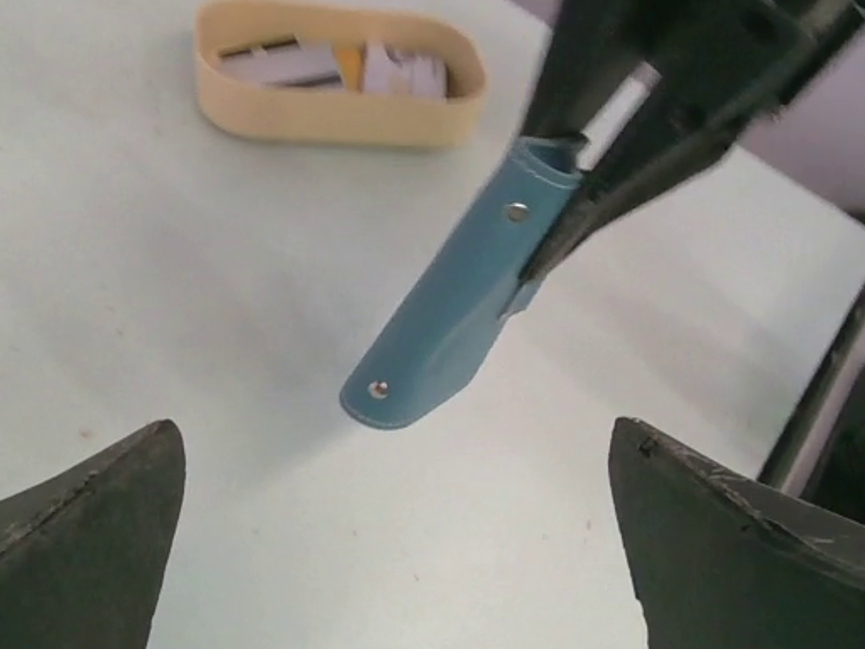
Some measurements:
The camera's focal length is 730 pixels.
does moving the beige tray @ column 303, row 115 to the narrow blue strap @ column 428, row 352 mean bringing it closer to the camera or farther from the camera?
closer

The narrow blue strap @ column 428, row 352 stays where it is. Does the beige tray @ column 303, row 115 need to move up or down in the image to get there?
down

